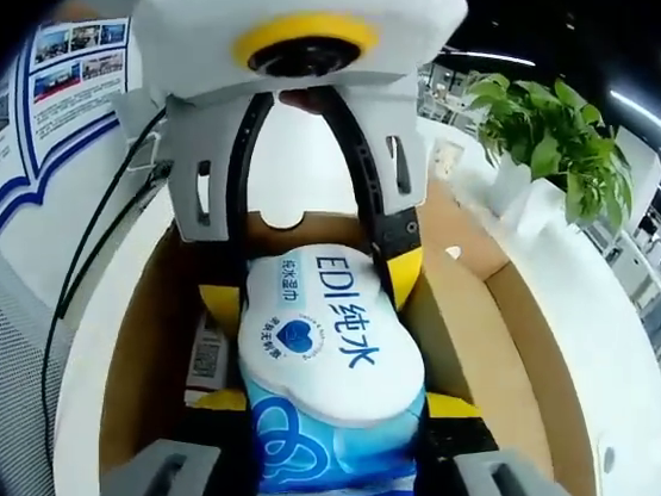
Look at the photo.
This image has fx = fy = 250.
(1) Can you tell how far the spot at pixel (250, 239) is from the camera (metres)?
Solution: 0.160 metres.
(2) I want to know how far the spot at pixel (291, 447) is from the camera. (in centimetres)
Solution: 6.4 centimetres.
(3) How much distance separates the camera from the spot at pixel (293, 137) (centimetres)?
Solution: 57.2 centimetres.
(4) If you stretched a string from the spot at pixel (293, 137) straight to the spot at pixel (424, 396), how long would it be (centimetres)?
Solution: 60.4 centimetres.
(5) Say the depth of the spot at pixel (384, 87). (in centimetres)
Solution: 8.0 centimetres.
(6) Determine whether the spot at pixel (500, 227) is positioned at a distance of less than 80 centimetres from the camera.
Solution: Yes.
